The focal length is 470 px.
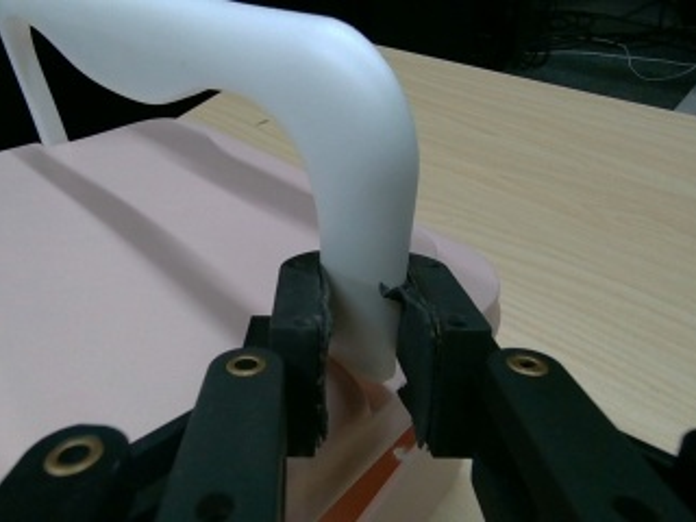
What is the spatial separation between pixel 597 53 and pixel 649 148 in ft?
5.464

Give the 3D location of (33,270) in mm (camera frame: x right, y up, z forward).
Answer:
(-99, -3, 142)

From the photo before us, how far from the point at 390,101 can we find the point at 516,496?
0.061 metres

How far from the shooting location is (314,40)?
0.075 metres

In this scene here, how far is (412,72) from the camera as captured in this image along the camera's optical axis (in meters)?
0.577

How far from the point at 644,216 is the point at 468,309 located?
0.364m

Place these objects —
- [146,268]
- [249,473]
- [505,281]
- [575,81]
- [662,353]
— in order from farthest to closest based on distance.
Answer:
[575,81] > [505,281] > [662,353] > [146,268] > [249,473]

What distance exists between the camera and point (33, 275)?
139 millimetres

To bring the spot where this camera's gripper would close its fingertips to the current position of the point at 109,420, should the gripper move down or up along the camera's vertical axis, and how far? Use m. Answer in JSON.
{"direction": "down", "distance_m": 0.024}

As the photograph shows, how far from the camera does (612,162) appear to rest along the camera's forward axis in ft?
1.389

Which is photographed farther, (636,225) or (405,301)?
(636,225)

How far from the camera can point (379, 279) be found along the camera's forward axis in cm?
9.0

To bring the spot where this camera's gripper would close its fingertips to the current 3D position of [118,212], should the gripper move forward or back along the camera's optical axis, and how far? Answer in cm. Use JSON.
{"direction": "forward", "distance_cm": 5.7}

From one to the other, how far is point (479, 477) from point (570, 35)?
2.215 metres

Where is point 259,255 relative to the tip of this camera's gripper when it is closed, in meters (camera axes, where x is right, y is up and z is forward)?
(-0.028, 0.008, 0.028)

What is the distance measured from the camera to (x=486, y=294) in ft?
0.481

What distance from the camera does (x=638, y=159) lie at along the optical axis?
16.63 inches

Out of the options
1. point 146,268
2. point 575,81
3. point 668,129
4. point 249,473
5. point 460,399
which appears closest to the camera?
point 249,473

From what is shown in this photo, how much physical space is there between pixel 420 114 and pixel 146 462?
0.497 m

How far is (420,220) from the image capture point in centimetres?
40.1

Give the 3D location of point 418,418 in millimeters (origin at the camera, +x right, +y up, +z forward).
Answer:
(12, -27, 82)

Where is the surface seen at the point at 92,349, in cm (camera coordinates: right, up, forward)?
(-5.9, -2.0, 10.5)

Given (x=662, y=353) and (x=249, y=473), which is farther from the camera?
(x=662, y=353)

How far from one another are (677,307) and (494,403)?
318 millimetres

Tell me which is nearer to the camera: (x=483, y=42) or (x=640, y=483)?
(x=640, y=483)

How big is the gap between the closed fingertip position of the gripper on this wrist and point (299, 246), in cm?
3.8

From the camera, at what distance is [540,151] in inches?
17.53
